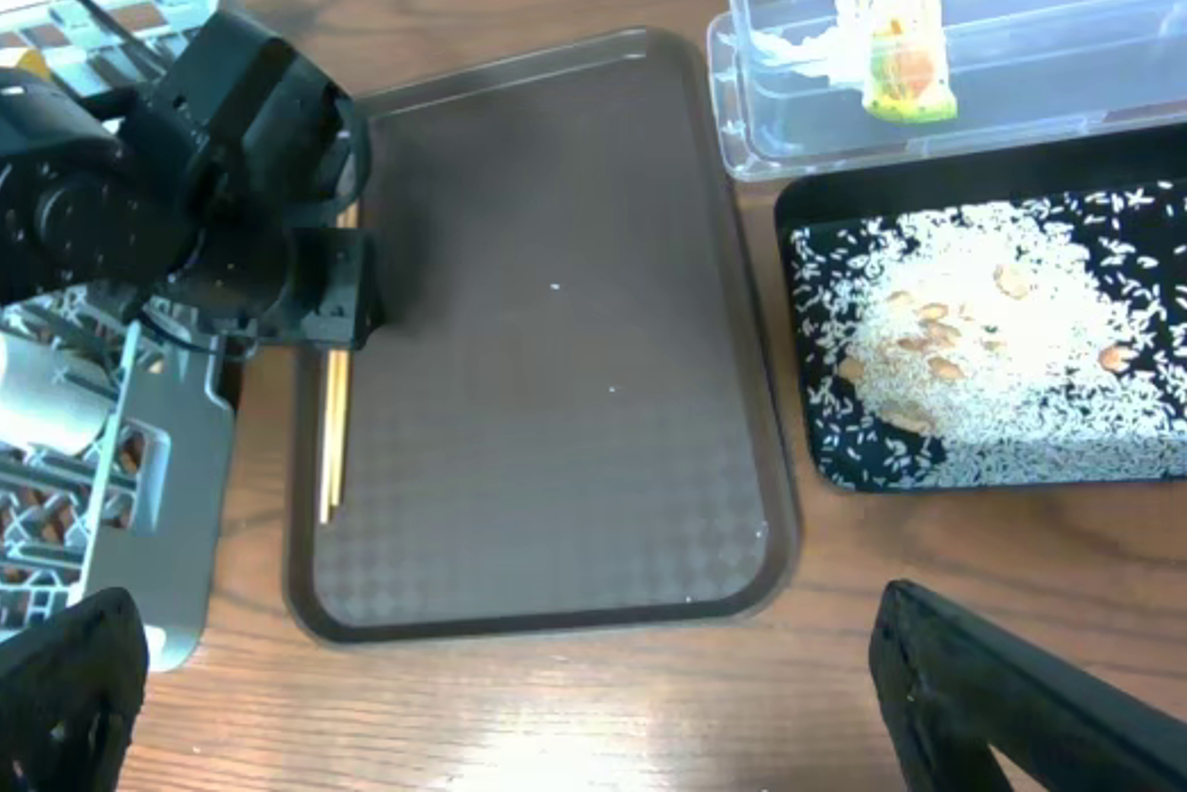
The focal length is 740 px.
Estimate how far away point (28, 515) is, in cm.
50.9
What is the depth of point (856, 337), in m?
0.421
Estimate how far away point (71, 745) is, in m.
0.086
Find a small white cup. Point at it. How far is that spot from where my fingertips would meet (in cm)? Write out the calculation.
Where the fingertips would meet: at (491, 649), depth ≈ 9.5 cm
Small white cup: at (12, 383), depth ≈ 45.4 cm
Forward = object depth - fingertip depth = 45.4 - 9.5 = 35.9 cm
Right of the fingertips ≈ -29.8 cm
Down from the fingertips ≈ -3.2 cm
Straight-line distance = sqrt(forward^2 + right^2 + down^2) = sqrt(35.9^2 + (-29.8)^2 + (-3.2)^2) = 46.8 cm
